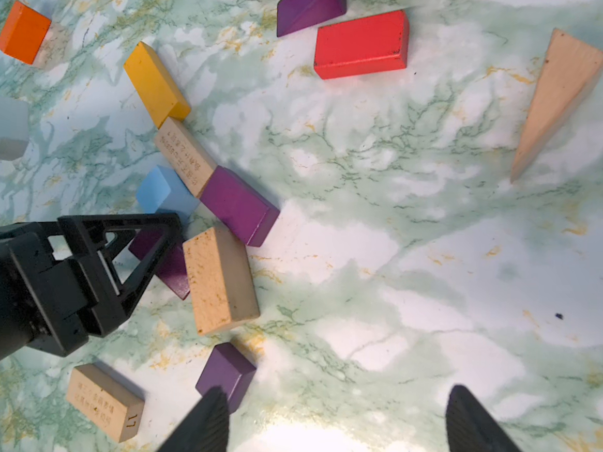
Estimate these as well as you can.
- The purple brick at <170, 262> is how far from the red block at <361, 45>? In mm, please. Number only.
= 199
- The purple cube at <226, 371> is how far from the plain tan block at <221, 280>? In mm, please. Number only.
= 55
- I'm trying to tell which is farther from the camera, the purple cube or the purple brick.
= purple brick
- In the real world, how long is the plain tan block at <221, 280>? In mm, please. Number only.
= 61
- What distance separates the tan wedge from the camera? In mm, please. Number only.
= 155
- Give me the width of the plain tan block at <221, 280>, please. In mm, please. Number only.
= 40
